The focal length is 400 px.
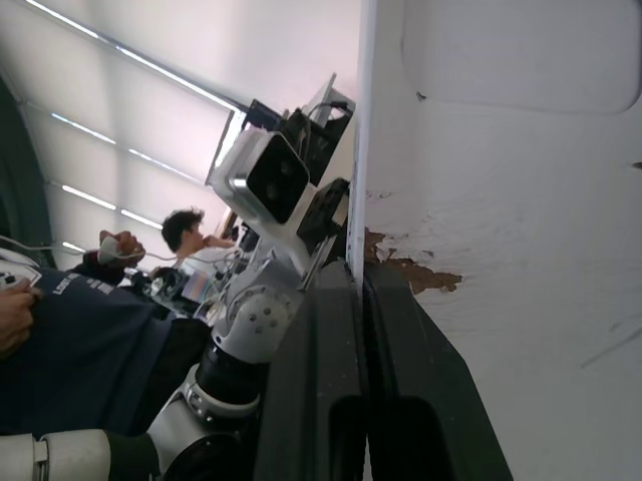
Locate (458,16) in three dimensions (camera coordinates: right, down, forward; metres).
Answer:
(0.049, -0.076, 0.134)

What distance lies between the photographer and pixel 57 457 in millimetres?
267

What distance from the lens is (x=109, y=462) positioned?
0.278 m

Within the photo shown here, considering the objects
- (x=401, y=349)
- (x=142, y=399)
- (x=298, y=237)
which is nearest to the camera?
(x=401, y=349)

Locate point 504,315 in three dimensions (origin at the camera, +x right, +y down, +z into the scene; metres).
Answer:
(0.056, 0.023, 0.118)

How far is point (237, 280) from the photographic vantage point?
299 mm

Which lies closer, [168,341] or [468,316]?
[468,316]

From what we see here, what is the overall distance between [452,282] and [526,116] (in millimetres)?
65

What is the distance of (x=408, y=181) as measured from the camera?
0.121 metres

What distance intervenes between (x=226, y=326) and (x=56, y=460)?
0.467ft

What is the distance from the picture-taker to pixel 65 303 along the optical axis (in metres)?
0.899

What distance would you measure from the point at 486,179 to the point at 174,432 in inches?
11.78

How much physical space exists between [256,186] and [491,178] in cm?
13.1

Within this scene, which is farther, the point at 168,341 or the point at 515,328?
the point at 168,341

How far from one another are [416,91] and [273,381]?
0.106 m

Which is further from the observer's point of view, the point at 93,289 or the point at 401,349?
the point at 93,289

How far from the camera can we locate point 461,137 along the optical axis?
0.127 m

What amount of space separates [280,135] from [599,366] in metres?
0.185

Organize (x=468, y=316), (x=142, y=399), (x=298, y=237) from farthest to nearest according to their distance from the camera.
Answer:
(x=142, y=399)
(x=298, y=237)
(x=468, y=316)

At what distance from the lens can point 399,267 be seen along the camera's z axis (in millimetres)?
112

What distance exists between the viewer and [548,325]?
4.67 inches

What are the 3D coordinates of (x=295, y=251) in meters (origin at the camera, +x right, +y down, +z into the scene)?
(-0.013, 0.007, 0.246)

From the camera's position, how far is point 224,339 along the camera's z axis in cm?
29.0
